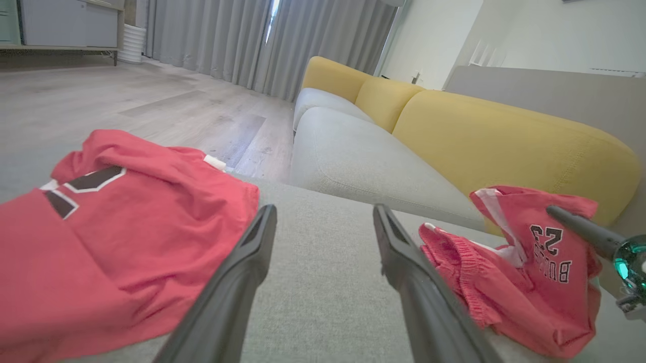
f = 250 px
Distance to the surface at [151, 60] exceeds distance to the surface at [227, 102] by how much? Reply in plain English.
0.65 metres farther.

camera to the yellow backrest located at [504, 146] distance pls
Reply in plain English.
It's 0.79 metres away.

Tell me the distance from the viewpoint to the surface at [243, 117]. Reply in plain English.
It's roughly 2.02 metres from the lens.

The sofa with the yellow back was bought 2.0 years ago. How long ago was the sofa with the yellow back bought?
2.0 years ago

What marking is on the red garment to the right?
Dark lettering and numbers with white outlines

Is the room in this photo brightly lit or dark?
The room is brightly lit, with soft, even light.

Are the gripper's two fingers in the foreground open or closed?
The two fingers are open, with a wide gap between them.

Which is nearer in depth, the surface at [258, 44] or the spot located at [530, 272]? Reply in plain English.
It's the spot located at [530, 272].

